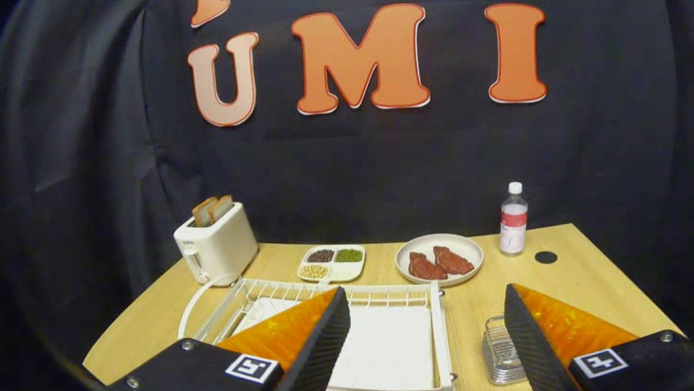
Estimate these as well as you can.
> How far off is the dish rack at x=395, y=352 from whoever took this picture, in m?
About 0.411 meters from the camera.
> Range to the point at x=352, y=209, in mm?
Estimated at 847 millimeters.
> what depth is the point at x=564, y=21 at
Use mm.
500 millimeters or so.
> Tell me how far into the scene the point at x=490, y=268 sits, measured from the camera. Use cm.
Roughly 57.3 centimeters.
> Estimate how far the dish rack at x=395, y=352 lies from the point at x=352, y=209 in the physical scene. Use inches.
It comes to 19.5 inches.
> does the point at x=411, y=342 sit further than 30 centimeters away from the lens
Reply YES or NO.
YES
